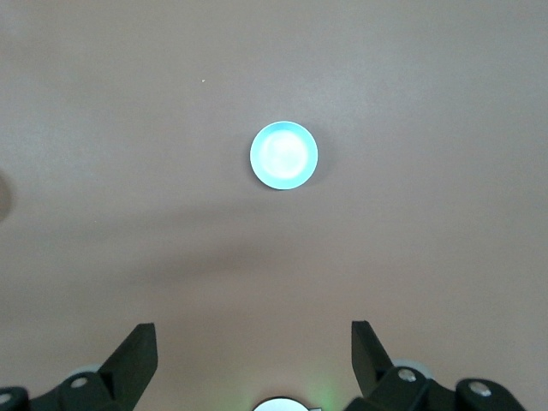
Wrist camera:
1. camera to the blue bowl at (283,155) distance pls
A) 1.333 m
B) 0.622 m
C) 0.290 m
B
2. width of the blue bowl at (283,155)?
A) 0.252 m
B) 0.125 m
B
